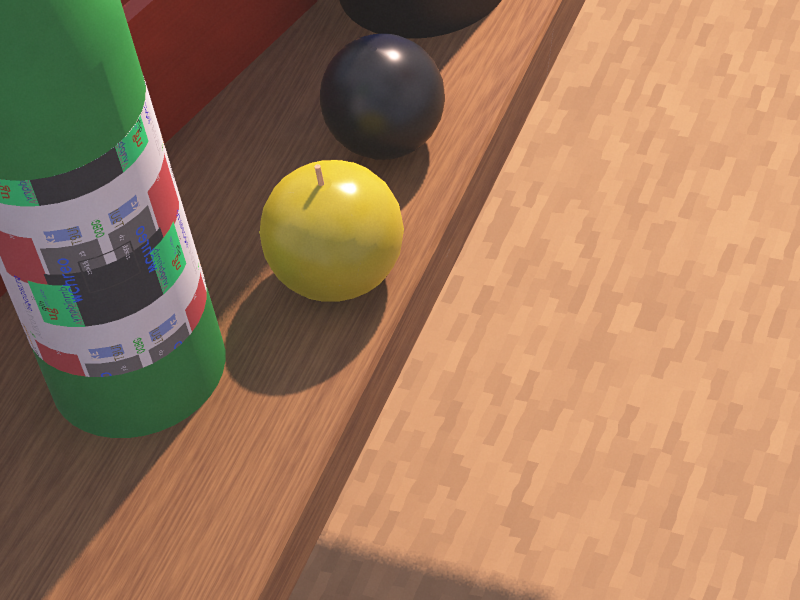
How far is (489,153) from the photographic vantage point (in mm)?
889

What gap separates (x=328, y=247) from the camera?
790 mm

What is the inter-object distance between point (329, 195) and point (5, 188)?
0.154 meters

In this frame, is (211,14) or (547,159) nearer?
(211,14)

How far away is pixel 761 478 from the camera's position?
156.7cm

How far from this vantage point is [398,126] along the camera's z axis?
84.9 centimetres

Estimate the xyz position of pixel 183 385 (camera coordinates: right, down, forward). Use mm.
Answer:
(-88, 35, 785)

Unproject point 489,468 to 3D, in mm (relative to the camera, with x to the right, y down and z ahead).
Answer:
(75, 141, 1610)

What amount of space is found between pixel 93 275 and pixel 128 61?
0.086 metres

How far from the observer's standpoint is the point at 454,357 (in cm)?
169.6

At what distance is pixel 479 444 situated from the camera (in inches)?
64.09

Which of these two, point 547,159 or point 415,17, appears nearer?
point 415,17

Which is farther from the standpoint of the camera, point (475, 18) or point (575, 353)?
point (575, 353)

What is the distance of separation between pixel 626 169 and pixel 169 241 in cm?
113.1

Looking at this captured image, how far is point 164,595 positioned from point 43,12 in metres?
0.231

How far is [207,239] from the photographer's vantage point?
0.865 metres

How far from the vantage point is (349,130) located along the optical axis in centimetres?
85.4

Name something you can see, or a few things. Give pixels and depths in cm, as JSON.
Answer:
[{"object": "ball", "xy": [382, 96], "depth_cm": 84.3}]
